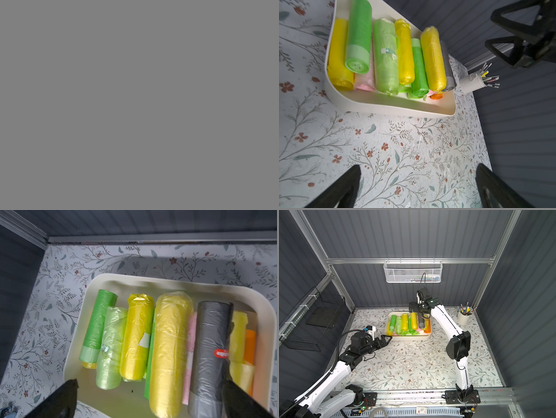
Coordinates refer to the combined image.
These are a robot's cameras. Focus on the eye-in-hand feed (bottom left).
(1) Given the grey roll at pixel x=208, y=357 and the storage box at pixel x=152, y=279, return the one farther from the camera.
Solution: The storage box.
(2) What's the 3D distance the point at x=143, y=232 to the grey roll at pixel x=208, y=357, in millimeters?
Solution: Approximately 359 mm.
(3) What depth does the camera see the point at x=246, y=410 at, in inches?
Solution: Approximately 2.8 in.
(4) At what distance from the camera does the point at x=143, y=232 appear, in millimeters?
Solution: Approximately 411 mm.
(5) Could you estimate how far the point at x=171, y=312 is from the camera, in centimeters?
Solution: Approximately 20.8 cm.
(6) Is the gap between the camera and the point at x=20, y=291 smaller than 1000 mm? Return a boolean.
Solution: True
